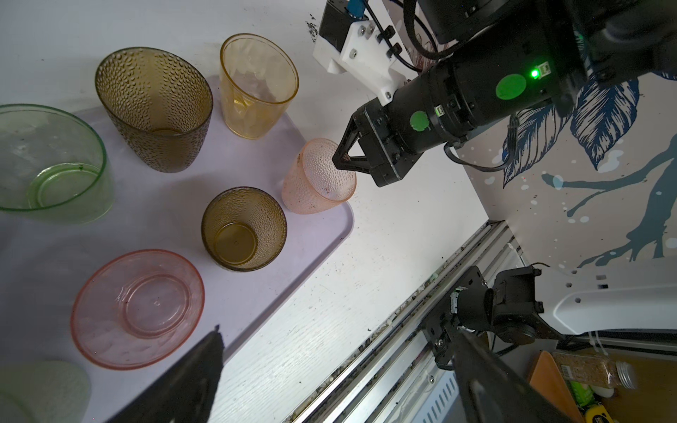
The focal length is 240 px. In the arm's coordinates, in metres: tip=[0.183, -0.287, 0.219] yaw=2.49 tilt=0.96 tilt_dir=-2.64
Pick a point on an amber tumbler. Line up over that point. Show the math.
Amber tumbler: pixel (153, 93)
Where the gripper would land: (239, 322)
Error right in the image ≈ -0.116 m
Error up in the image ≈ 0.195 m
Image right, in the arm's axes = (cos(yaw), sin(yaw)) = (cos(2.49), sin(2.49)) = (-0.795, 0.606)
Image up, in the arm's axes = (-sin(yaw), cos(yaw)) = (-0.606, -0.795)
Move = error right * image right + error up * image up = -0.116 * (-0.795, 0.606) + 0.195 * (-0.606, -0.795) = (-0.026, -0.225) m
Goal = tip + move = (0.183, -0.287) + (-0.026, -0.225) = (0.157, -0.512) m
Length of the move = sqrt((-0.026)^2 + (-0.225)^2) = 0.226 m
Lined up to begin with (within 0.02 m)? 0.226 >= 0.02, so no
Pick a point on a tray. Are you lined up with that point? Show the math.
Tray: pixel (149, 206)
Where the gripper would land: (239, 322)
Error right in the image ≈ -0.104 m
Error up in the image ≈ 0.107 m
Image right, in the arm's axes = (cos(yaw), sin(yaw)) = (cos(2.49), sin(2.49)) = (-0.795, 0.606)
Image up, in the arm's axes = (-sin(yaw), cos(yaw)) = (-0.606, -0.795)
Move = error right * image right + error up * image up = -0.104 * (-0.795, 0.606) + 0.107 * (-0.606, -0.795) = (0.018, -0.148) m
Goal = tip + move = (0.183, -0.287) + (0.018, -0.148) = (0.201, -0.435) m
Length of the move = sqrt(0.018^2 + (-0.148)^2) = 0.149 m
Lined up (within 0.02 m)? 0.149 >= 0.02, so no
